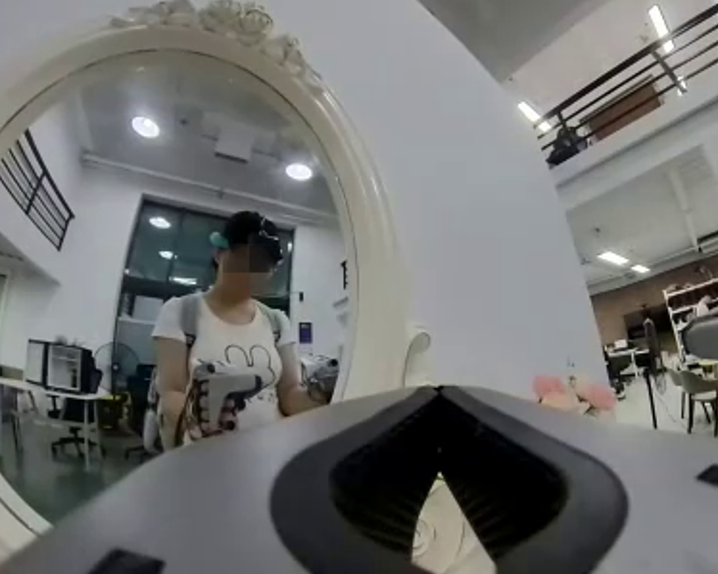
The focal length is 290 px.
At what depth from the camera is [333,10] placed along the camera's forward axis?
18.06 inches

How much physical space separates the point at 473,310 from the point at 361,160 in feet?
0.926

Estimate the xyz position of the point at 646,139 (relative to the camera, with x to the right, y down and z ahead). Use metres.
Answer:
(2.560, -1.296, 1.571)

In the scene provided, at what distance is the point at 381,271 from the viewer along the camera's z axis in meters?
0.358

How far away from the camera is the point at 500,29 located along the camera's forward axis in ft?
9.327

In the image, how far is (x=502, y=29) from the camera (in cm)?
283.4

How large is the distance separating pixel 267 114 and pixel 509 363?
538mm

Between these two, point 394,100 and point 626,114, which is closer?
point 394,100

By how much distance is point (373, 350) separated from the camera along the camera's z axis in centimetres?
32.5

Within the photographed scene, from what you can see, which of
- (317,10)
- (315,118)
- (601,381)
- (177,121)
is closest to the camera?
(177,121)

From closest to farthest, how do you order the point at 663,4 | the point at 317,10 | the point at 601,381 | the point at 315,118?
the point at 315,118 < the point at 317,10 < the point at 601,381 < the point at 663,4

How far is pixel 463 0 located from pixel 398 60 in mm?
4176

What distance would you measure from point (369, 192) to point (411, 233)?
87 millimetres

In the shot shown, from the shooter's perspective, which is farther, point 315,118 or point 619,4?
point 619,4

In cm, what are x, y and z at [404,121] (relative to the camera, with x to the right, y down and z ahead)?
(7.1, -30.1, 47.1)

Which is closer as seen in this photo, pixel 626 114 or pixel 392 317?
pixel 392 317

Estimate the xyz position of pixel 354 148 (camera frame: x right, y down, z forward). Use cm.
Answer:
(-1.3, -18.8, 37.4)

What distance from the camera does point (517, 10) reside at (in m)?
2.498

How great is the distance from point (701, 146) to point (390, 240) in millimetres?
3056

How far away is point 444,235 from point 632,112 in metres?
3.411

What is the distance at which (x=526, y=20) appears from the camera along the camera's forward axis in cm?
256.7

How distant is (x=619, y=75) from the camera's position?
6.576 feet

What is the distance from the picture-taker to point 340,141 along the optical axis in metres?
0.369
